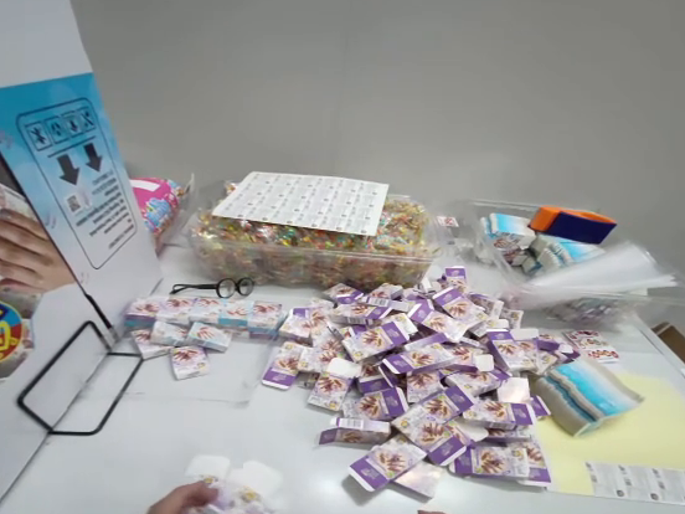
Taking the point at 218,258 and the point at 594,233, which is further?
the point at 594,233

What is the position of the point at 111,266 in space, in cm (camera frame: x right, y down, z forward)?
(-30.5, 1.9, 53.3)

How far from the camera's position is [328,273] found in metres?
0.70

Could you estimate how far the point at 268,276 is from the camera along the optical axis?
2.348 feet

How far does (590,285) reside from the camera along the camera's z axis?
615 mm

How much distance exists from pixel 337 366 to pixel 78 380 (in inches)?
12.24

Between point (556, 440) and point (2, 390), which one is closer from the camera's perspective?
point (2, 390)

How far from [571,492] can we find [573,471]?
3.1cm

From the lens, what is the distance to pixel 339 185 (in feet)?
2.55

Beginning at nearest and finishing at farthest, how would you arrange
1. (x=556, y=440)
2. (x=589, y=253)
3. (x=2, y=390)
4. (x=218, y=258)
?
(x=2, y=390)
(x=556, y=440)
(x=218, y=258)
(x=589, y=253)

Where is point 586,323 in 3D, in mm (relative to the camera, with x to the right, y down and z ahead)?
(444, 158, 680)

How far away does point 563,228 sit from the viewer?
2.667 feet

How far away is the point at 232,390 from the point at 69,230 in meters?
0.30

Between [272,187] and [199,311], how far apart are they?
347 mm

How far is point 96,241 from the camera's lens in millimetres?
502

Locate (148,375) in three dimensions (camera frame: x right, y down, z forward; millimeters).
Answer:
(-255, 205, 489)

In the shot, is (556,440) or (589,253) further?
(589,253)

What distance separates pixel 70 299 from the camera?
1.460 feet

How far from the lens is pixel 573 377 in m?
0.48

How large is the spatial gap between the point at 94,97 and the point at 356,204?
1.286 feet

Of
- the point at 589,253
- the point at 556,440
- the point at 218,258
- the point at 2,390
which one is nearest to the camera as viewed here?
the point at 2,390

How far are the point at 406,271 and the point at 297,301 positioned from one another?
0.655 ft

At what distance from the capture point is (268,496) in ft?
0.97
